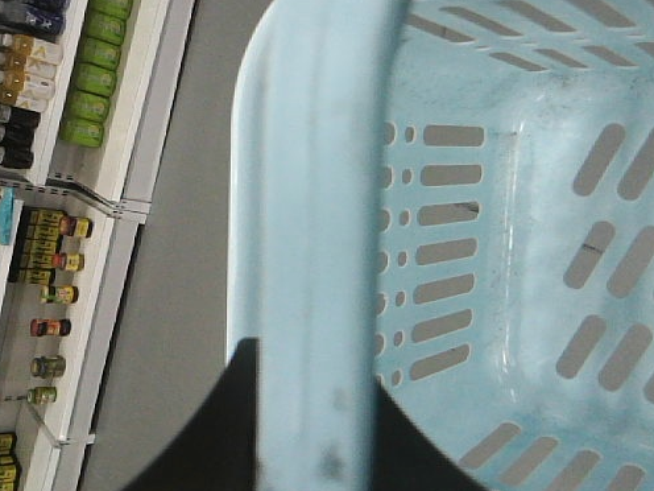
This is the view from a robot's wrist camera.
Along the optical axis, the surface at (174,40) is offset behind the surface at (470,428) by 197.6 cm.
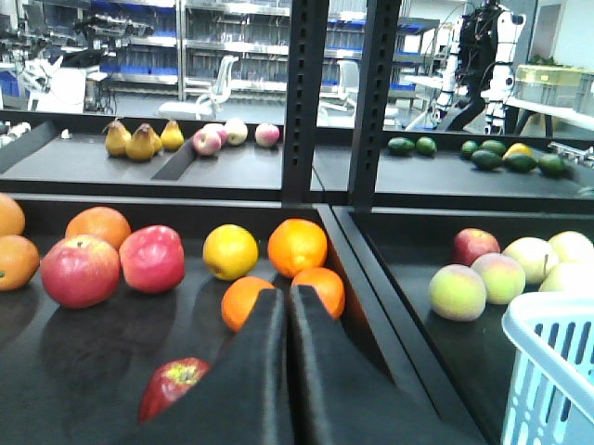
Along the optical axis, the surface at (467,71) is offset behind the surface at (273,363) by 246.0 cm.
